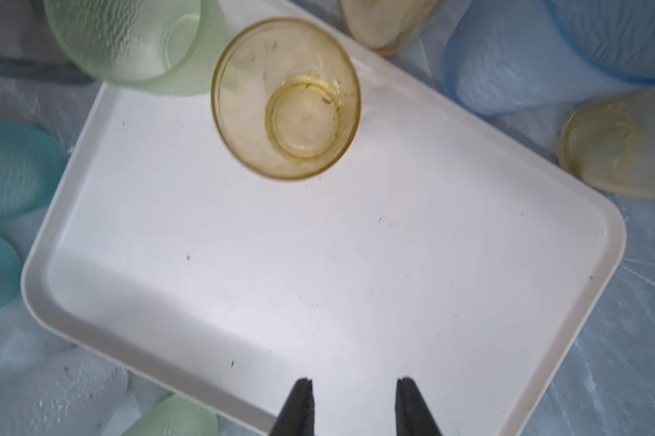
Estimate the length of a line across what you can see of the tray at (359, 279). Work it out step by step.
Physical span ≈ 38.4 cm
Opposite edges: (84, 125), (560, 364)
Apparent span = √((560 - 84)² + (364 - 125)²) = 533 px
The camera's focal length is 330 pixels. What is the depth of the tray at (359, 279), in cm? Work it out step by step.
Distance = focal length · physical span / apparent span = 330 · 38.4 / 533 = 23.8 cm
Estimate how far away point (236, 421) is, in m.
0.25
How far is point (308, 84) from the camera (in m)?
0.23
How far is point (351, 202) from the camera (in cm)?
24.9
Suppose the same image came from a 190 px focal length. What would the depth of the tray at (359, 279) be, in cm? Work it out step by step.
Distance = focal length · physical span / apparent span = 190 · 38.4 / 533 = 13.7 cm
